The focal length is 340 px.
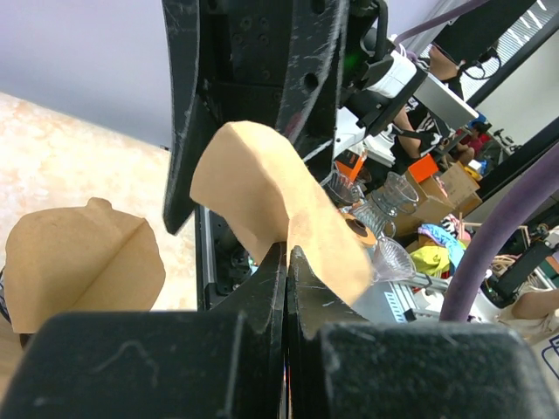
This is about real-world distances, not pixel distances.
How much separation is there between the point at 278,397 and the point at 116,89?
74.8cm

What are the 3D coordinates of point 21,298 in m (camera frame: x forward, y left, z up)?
(0.203, 0.158, -0.053)

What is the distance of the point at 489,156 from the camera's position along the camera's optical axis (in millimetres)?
4377

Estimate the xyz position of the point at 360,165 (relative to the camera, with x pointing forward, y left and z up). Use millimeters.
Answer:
(913, -204, 119)

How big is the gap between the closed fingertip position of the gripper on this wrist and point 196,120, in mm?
80

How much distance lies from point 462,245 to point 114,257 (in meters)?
2.998

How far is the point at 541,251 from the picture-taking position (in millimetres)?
1025

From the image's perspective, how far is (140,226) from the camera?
0.932 ft

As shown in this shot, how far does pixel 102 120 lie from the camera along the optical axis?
714 millimetres

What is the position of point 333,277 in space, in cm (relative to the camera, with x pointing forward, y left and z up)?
(16.5, -2.4, -3.2)

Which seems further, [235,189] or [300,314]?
[235,189]

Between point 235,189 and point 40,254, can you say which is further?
point 40,254

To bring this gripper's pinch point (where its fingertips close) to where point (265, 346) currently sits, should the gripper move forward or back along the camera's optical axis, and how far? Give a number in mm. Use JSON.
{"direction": "back", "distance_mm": 105}

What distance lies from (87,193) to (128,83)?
0.258 metres

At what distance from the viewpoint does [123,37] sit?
61.6 centimetres

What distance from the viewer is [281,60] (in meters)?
0.167

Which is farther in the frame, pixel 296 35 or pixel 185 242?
pixel 185 242

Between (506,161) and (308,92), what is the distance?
4.784 m

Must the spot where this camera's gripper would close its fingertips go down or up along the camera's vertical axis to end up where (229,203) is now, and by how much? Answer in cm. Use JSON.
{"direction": "up", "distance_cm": 2.2}

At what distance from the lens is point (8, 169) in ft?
1.635

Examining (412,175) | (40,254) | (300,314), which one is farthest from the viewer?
(412,175)

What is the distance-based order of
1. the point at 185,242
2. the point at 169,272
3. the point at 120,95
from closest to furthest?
1. the point at 169,272
2. the point at 185,242
3. the point at 120,95

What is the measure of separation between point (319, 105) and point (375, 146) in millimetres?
1341

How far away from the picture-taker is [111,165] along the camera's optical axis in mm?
620

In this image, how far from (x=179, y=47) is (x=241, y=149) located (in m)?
0.075

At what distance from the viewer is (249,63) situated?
17.3 centimetres

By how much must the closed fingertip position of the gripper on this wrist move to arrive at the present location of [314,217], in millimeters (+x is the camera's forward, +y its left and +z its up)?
(1, -13, 16)
